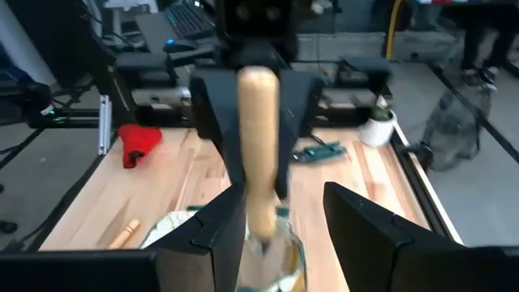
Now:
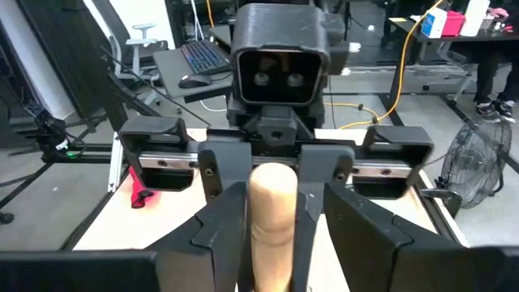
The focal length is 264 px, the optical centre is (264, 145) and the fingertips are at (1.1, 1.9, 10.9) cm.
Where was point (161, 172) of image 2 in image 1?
[152, 114]
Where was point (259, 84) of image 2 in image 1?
[240, 18]
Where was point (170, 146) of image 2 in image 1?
[160, 85]
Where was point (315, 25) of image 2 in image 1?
out of view
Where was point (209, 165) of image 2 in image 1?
[200, 94]
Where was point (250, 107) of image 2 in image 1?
[234, 44]
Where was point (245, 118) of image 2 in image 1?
[229, 53]
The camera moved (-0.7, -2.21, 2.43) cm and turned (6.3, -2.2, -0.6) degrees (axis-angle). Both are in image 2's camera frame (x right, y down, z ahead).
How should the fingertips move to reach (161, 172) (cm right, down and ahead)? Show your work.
In image 1: (152, 114)
Lens distortion: small
Corrected for the turn = (152, 114) rotated by (-6.3, 2.2, 0.6) degrees = (165, 142)
Parallax in y = 142 - 172 = -30 px
Pixels from centre = 142 - 145 = -3 px
Depth = (focal length · move down - pixels from centre · move ahead) / parallax = (264 · (-2.21) - (-3) · 2.43) / (-30) = (-583.44 - (-7.29)) / (-30) = -576.15 / (-30) = 19.2 cm
Right of the camera = (x - centre x) · depth / focal length = (161 - 264) · 19.2 / 264 = -7.5 cm
Down from the camera = (y - centre y) · depth / focal length = (172 - 145) · 19.2 / 264 = 2.0 cm
From the fingertips = (right, down, depth) - fingertips = (-7.5, 2.0, 19.2) - (1.1, 1.9, 10.9) = (-8.6, 0.1, 8.3) cm
Between the fingers? no
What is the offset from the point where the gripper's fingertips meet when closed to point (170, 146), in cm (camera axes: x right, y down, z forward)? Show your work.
In image 1: (160, 85)
Lens distortion: small
Corrected for the turn = (160, 85) rotated by (-6.3, 2.2, 0.6) degrees = (174, 115)
Parallax in y = 115 - 146 = -31 px
Pixels from centre = 115 - 145 = -30 px
Depth = (focal length · move down - pixels from centre · move ahead) / parallax = (264 · (-2.21) - (-30) · 2.43) / (-31) = (-583.44 - (-72.9)) / (-31) = -510.54 / (-31) = 16.5 cm
Right of the camera = (x - centre x) · depth / focal length = (170 - 264) · 16.5 / 264 = -5.9 cm
Down from the camera = (y - centre y) · depth / focal length = (146 - 145) · 16.5 / 264 = 0.1 cm
From the fingertips = (right, down, depth) - fingertips = (-5.9, 0.1, 16.5) - (1.1, 1.9, 10.9) = (-7.0, -1.8, 5.6) cm
Between the fingers? no
